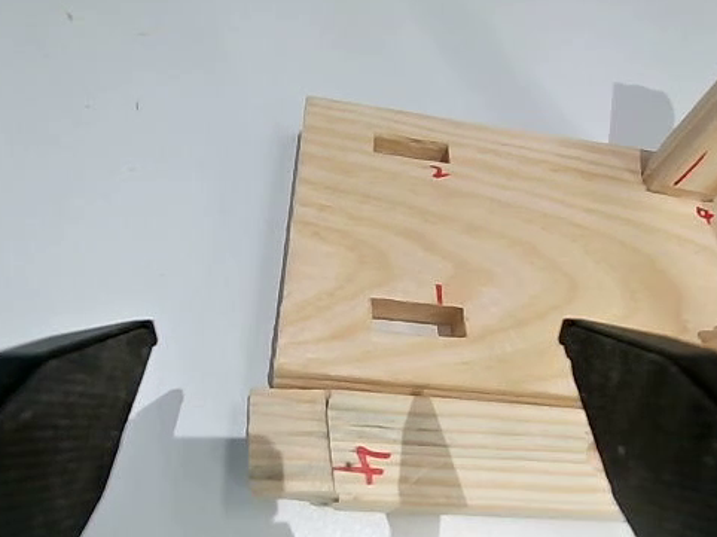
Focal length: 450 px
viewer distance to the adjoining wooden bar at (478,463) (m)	0.142
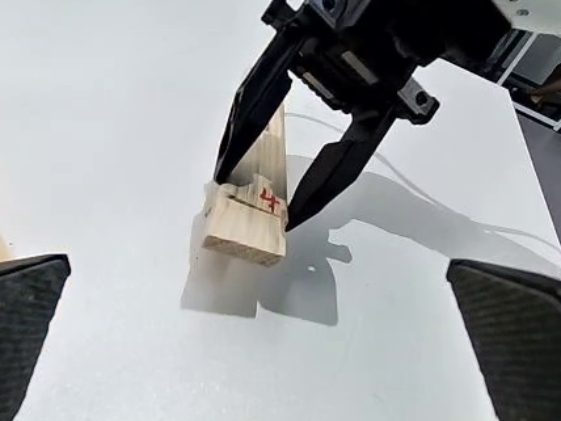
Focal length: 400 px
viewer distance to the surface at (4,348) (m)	0.068
